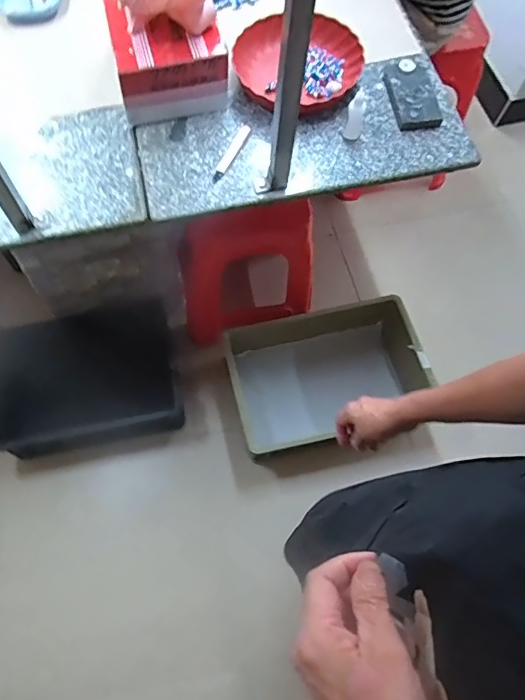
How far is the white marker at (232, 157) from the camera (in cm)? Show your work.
Opposite edges: (248, 126), (214, 181)
True size across the line of sight ≈ 12.1 cm
Apparent size = √((248 − 214)² + (181 − 126)²) = 65 px
Focal length ≈ 470 px
Distance from the camera = focal length × true size ÷ apparent size = 470 × 12.1 ÷ 65 = 87.5 cm
